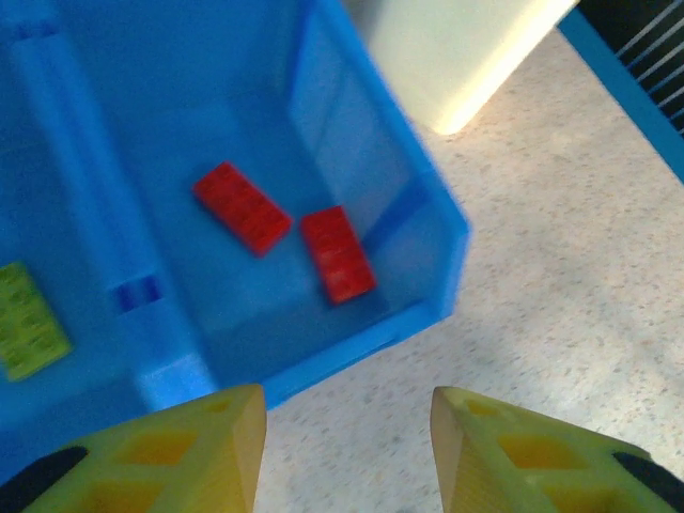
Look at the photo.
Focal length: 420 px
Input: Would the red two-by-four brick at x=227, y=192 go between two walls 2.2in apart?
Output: Yes.
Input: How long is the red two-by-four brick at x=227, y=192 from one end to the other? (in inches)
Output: Approx. 2.6in.
